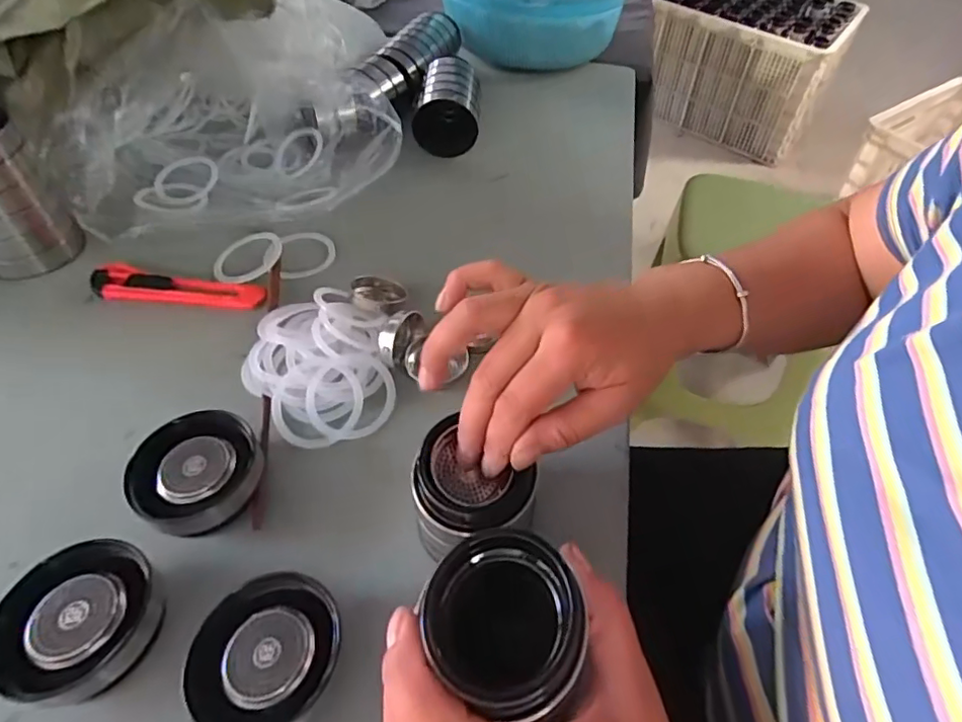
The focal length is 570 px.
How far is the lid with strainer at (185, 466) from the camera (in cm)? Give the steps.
Edges: (123, 473), (262, 473)
Real size across the view ≈ 8.3 cm
Size in the image = 262 - 123 = 139 px
Distance from the camera = focal length × real size / size in the image = 570 × 8.3 / 139 = 34.0 cm
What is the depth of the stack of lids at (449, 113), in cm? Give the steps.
Edges: (447, 56), (443, 158)
Real size across the view ≈ 11.3 cm
Size in the image = √((447 - 443)² + (158 - 56)²) = 102 px
Distance from the camera = focal length × real size / size in the image = 570 × 11.3 / 102 = 63.1 cm
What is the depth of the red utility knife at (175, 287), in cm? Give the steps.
Edges: (90, 280), (267, 294)
Real size across the view ≈ 14.3 cm
Size in the image = √((267 - 90)² + (294 - 280)²) = 178 px
Distance from the camera = focal length × real size / size in the image = 570 × 14.3 / 178 = 45.8 cm
